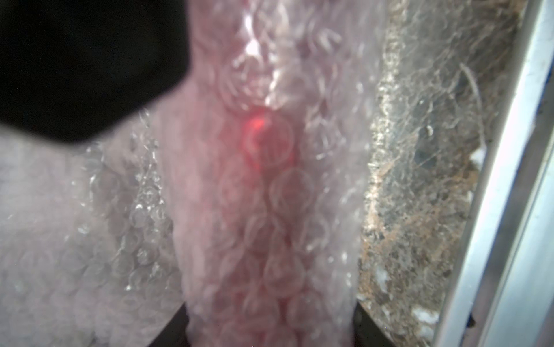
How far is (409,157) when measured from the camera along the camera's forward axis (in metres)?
0.09

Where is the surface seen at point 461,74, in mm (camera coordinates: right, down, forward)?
(76, -37, 77)

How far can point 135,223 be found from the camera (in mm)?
120

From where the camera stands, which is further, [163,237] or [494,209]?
[163,237]

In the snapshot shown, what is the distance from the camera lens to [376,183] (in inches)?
3.58

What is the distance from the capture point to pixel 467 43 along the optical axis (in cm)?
7.5

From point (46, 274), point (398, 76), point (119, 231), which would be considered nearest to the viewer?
point (398, 76)

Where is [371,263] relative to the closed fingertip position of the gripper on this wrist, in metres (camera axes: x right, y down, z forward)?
(0.052, -0.007, 0.004)

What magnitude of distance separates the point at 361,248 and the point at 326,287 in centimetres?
6.0

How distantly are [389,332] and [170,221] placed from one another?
5.35 inches

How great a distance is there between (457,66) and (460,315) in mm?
110

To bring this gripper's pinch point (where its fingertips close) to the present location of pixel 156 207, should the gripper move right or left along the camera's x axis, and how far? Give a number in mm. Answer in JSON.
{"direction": "left", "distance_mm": 67}

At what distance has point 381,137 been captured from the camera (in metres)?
0.09

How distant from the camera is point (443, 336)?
101mm

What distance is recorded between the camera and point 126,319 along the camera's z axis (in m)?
0.14

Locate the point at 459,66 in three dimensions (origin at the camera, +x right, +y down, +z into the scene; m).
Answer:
(0.075, -0.040, 0.077)

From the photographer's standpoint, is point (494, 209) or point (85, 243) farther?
point (85, 243)

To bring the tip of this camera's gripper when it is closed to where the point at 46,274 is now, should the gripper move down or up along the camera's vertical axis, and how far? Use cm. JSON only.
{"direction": "down", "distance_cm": 2.0}

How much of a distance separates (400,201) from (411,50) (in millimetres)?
60

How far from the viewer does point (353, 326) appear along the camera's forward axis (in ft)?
0.23

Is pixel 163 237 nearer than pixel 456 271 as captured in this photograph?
No

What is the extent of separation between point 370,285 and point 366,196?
0.151ft

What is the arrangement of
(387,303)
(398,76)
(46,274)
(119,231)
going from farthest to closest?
(46,274) → (119,231) → (387,303) → (398,76)

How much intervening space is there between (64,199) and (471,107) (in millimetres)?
225

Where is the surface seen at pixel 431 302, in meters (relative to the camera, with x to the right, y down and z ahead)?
(0.082, 0.062, 0.098)

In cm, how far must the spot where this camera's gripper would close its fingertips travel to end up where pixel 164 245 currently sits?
7.0

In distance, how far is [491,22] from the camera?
73 mm
